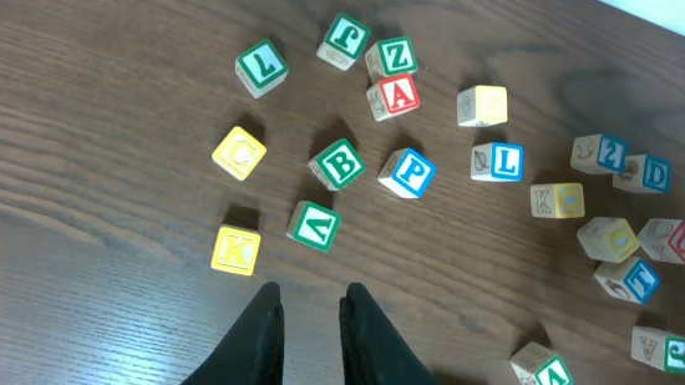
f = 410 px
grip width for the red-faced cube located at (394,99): 38 millimeters
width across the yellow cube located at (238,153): 29 millimeters
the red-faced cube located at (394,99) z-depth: 326 millimeters
